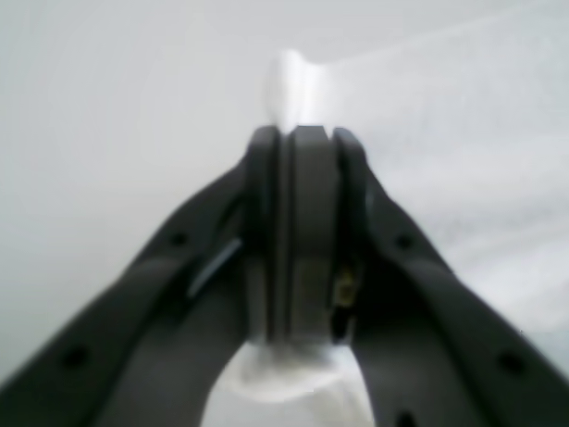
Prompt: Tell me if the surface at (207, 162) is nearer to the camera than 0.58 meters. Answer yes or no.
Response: Yes.

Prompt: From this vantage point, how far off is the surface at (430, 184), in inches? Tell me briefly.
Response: In this image, the depth of the surface at (430, 184) is roughly 7.1 inches.

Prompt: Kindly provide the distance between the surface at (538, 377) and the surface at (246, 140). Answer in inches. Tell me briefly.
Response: As the crow flies, the surface at (538, 377) to the surface at (246, 140) is 7.5 inches.

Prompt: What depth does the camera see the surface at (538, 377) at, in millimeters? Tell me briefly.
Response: The surface at (538, 377) appears at a camera distance of 60 millimeters.

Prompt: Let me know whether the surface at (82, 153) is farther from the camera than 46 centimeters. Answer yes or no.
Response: No.

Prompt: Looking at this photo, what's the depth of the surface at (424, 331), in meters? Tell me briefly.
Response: Looking through the camera, the surface at (424, 331) is about 0.072 meters away.

